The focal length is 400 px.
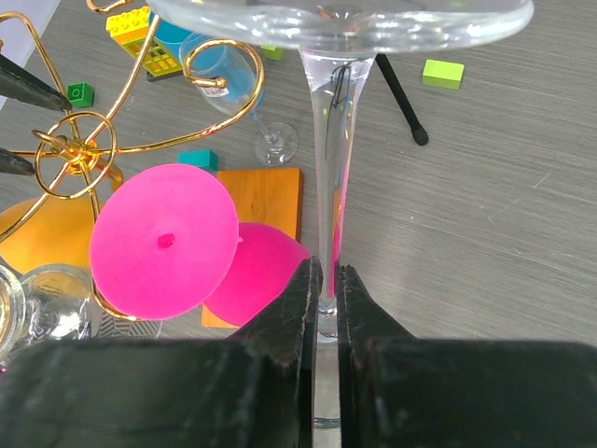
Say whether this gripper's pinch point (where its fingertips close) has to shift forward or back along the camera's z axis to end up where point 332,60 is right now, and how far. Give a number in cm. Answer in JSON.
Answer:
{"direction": "back", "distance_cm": 5.8}

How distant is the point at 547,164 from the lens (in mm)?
475

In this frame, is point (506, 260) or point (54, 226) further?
point (506, 260)

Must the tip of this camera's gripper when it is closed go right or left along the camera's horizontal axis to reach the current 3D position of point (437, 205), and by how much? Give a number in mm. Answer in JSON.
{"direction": "right", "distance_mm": 167}

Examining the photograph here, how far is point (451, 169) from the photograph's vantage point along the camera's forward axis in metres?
0.508

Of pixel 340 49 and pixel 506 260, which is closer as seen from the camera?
pixel 340 49

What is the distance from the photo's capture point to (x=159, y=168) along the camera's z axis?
20.8 cm

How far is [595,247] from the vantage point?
43.9 centimetres

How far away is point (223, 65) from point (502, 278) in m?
0.387

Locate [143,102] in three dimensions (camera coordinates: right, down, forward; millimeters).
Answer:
(-246, -194, 668)

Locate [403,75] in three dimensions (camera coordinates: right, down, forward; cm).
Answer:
(14.9, -21.0, 55.6)

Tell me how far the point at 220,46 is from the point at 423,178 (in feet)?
0.951

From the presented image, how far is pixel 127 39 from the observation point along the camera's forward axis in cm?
58.0

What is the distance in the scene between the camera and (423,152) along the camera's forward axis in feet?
1.716

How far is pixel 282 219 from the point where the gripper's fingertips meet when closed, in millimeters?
387

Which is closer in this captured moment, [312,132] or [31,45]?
[312,132]

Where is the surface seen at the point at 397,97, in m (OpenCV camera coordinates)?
(0.121, -0.153, 0.480)

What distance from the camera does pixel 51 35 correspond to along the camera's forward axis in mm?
757

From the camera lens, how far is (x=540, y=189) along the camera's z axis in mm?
471

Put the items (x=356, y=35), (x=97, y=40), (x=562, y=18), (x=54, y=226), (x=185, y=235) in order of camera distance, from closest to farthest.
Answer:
(x=356, y=35), (x=185, y=235), (x=54, y=226), (x=562, y=18), (x=97, y=40)

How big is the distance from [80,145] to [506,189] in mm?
453

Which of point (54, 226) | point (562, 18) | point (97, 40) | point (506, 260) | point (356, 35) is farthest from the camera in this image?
point (97, 40)

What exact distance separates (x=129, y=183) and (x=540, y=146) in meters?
0.483

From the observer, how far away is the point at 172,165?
20.7 cm

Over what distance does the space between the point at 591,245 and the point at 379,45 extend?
48.5 centimetres

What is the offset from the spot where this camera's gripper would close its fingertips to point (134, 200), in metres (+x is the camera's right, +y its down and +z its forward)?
(-0.092, -0.029, 0.059)

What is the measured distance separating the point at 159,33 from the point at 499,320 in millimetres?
520
